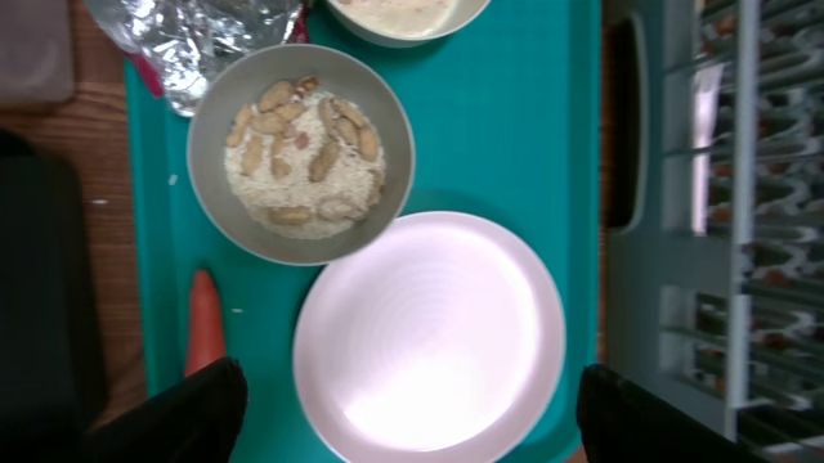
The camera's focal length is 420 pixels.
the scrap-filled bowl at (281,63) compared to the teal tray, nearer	The scrap-filled bowl.
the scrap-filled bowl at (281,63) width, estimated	11.9cm.
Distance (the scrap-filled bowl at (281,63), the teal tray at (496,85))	14.7cm.
